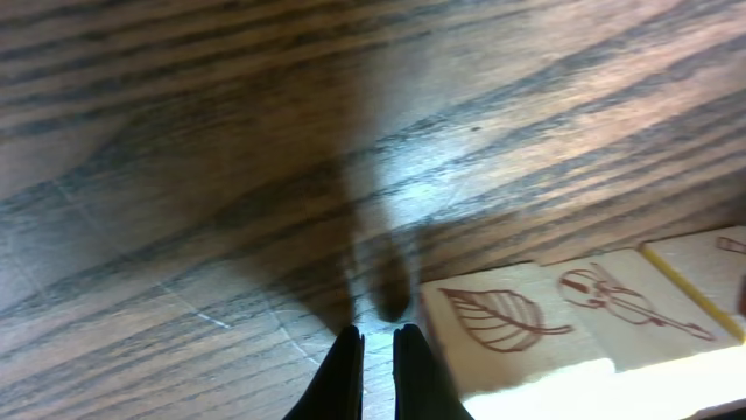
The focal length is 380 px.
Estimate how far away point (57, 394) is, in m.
0.092
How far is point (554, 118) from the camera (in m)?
0.072
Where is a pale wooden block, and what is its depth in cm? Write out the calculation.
Pixel: (529, 363)
Edges: (447, 362), (590, 334)
Apparent span = √((590 - 447)² + (362 - 334)²) = 146 px
Physical span ≈ 3.0 cm
Depth = focal length · physical span / apparent span = 380 · 3.0 / 146 = 7.8 cm
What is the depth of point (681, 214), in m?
0.095
